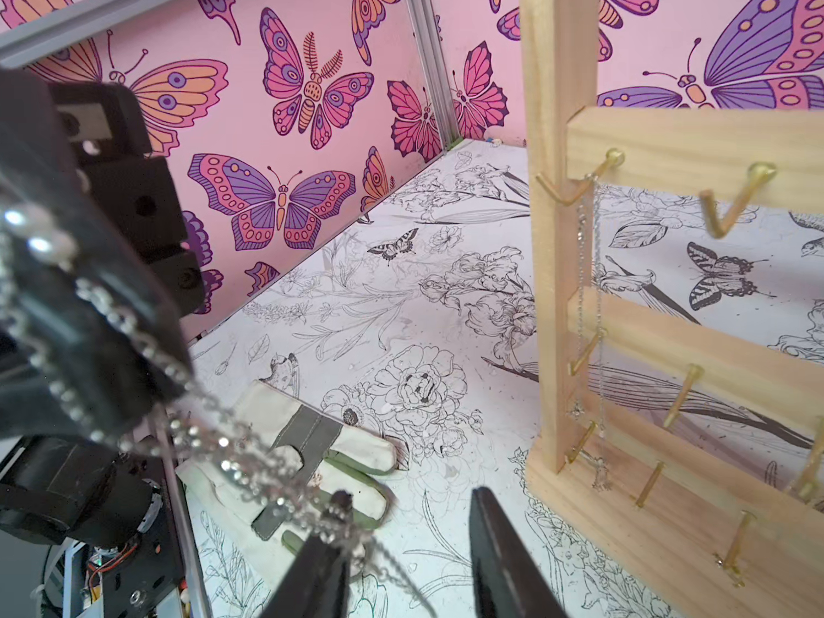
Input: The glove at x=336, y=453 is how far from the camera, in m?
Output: About 0.379 metres.
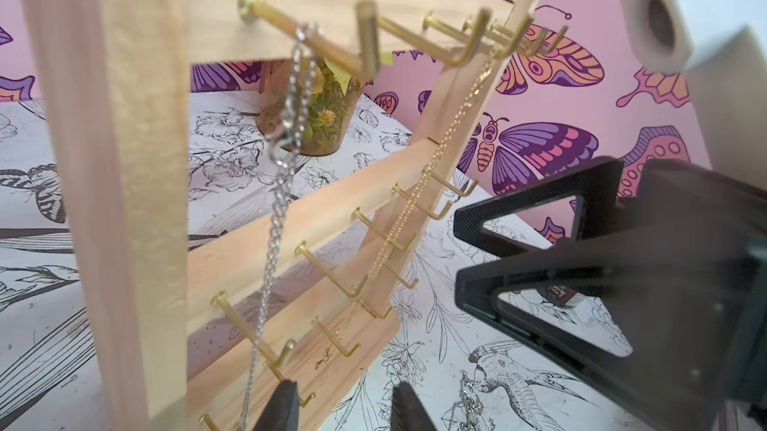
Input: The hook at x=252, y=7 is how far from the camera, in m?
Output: About 0.064 metres.
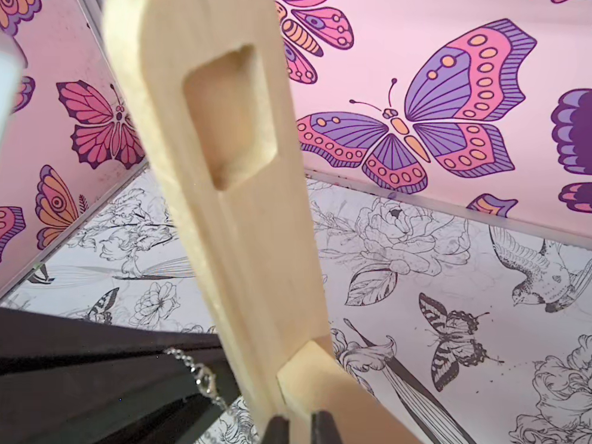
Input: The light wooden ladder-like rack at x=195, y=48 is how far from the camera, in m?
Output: About 0.058 metres.
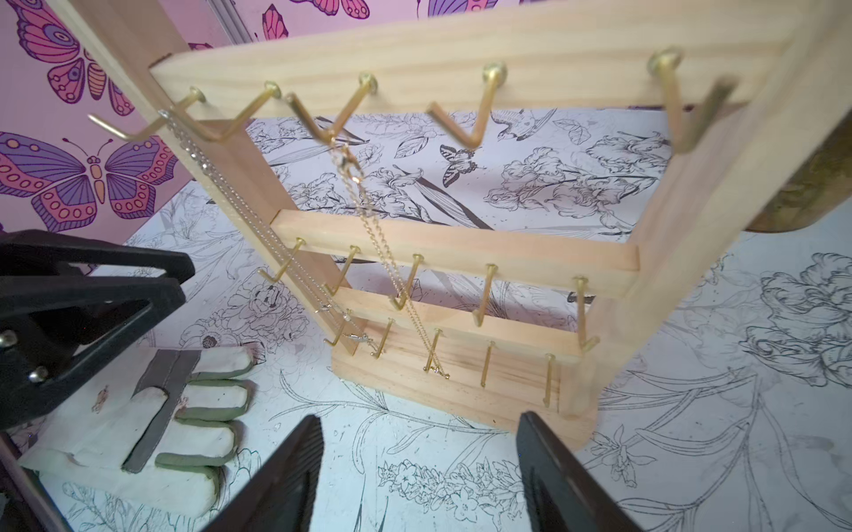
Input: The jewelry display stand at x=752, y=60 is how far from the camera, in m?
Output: About 0.068 metres.
